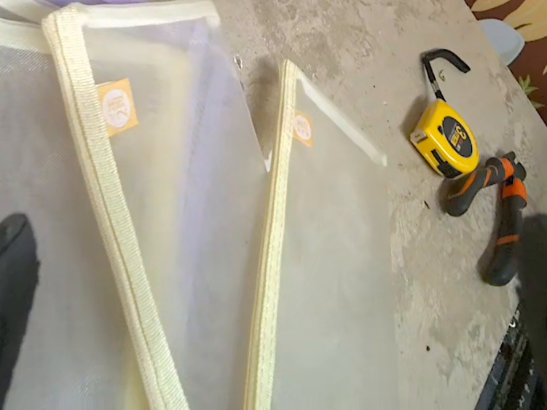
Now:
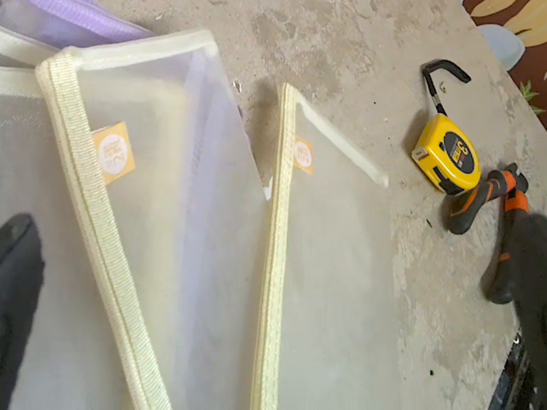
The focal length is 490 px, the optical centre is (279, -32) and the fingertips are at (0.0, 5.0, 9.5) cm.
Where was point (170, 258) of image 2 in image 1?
[170, 213]
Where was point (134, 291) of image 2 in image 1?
[135, 240]
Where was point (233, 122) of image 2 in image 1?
[234, 93]
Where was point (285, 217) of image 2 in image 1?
[285, 185]
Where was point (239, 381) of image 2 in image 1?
[238, 340]
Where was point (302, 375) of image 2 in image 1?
[300, 345]
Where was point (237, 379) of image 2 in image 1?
[235, 338]
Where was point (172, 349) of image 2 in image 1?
[172, 301]
